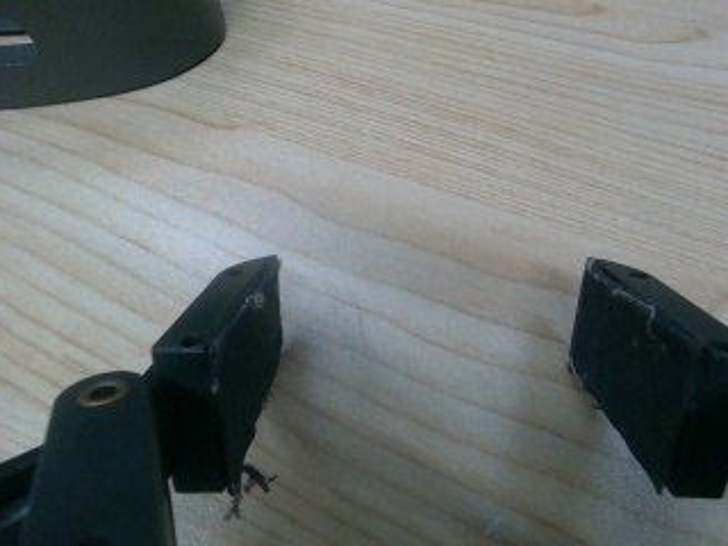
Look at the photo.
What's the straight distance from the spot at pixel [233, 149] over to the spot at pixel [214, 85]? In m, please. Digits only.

0.027

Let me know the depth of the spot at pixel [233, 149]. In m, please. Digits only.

0.137

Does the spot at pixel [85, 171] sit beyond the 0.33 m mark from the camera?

no

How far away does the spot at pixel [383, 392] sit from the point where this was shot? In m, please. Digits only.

0.103

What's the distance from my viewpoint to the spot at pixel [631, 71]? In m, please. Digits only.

0.148

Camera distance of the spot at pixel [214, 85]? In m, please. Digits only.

0.150

